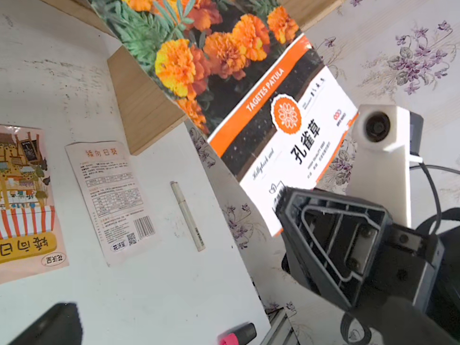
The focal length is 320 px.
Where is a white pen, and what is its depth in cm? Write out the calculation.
Location: (177, 189)
Endpoints: (173, 181), (202, 249)
Apparent size = sqrt((202 - 173)**2 + (249 - 181)**2) = 74 px
Actual size ~ 13.3 cm
Distance from the camera = focal length * actual size / apparent size = 320 * 13.3 / 74 = 57.5 cm
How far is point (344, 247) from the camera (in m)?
0.203
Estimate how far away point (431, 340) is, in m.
0.076
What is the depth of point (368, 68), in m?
0.686
